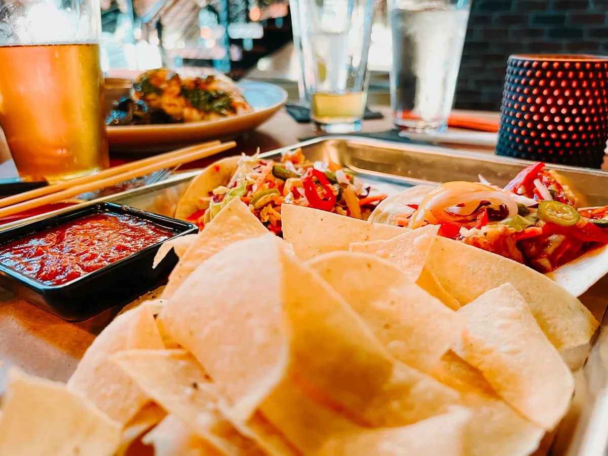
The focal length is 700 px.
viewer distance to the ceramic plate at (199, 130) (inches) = 25
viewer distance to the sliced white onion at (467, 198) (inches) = 17
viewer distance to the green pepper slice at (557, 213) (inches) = 17
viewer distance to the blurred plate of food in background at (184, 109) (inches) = 28
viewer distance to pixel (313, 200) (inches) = 19
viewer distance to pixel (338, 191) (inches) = 20
